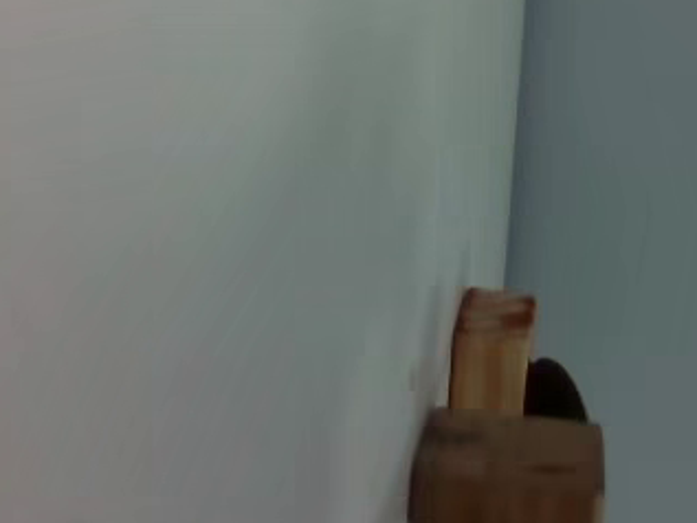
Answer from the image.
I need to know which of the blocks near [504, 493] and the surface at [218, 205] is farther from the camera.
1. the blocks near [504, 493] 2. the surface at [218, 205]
1. the blocks near [504, 493]
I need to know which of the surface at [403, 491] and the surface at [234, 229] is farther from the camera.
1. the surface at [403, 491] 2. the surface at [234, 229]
1. the surface at [403, 491]
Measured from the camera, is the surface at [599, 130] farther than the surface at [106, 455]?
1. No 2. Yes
2. Yes
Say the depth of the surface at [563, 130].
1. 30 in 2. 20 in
2. 20 in
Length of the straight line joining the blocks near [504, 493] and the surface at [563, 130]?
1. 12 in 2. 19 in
1. 12 in
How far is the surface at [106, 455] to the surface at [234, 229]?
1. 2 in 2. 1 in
2. 1 in
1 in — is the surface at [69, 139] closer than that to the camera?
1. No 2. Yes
1. No
